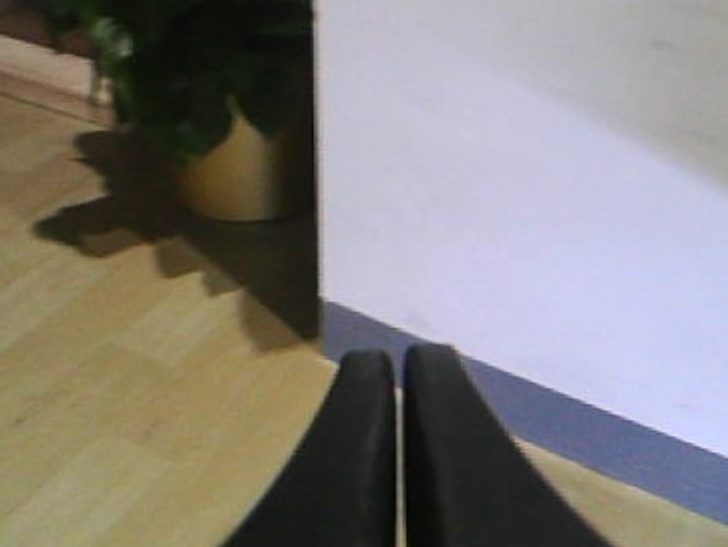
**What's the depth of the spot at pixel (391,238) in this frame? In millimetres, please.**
~1388 mm

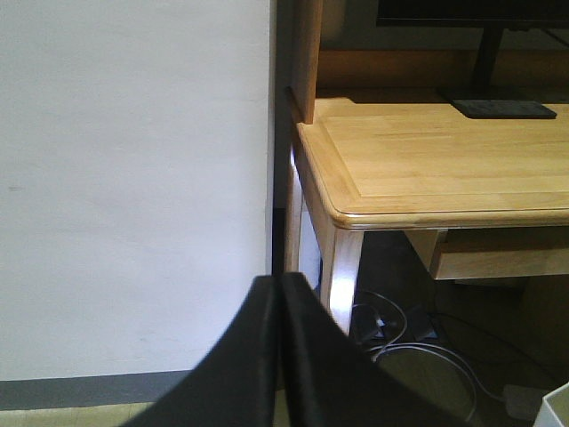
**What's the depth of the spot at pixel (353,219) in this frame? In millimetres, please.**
~527 mm

